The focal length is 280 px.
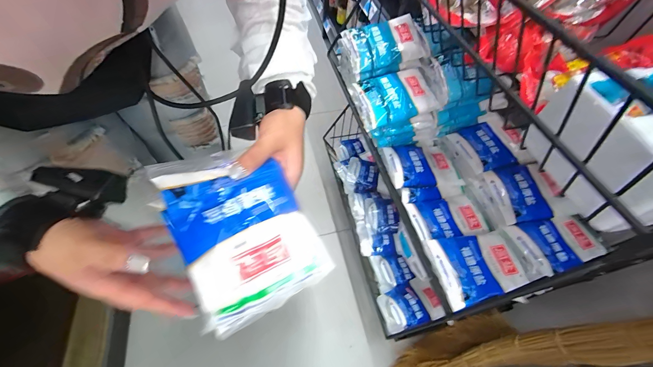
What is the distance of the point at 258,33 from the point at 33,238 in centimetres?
27.1

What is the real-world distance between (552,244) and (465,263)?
155mm

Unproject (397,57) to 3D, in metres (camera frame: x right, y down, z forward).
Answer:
(0.145, -0.258, 0.562)

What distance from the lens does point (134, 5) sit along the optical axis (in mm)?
206

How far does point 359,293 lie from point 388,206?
0.28m

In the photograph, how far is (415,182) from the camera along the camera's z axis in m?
0.58

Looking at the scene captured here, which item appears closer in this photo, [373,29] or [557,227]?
[557,227]

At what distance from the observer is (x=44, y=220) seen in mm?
225

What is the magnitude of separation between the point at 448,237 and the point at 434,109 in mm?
249

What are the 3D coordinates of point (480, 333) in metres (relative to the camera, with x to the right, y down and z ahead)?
(0.346, 0.338, 0.620)

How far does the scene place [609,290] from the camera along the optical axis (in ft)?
1.72

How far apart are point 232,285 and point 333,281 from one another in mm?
658

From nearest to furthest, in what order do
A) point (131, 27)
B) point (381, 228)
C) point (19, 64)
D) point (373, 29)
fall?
point (19, 64), point (131, 27), point (373, 29), point (381, 228)

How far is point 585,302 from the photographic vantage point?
556 millimetres

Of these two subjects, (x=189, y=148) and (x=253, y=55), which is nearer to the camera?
(x=253, y=55)

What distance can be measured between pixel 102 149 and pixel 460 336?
797mm

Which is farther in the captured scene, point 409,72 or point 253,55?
point 409,72

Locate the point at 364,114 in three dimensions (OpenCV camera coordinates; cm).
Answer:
(7.7, -13.7, 54.8)

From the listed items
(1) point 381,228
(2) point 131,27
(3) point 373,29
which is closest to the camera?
(2) point 131,27

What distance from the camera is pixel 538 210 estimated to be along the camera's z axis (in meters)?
0.51

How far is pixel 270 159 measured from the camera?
0.976ft

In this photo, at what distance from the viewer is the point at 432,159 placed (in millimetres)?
614

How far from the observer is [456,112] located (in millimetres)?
562
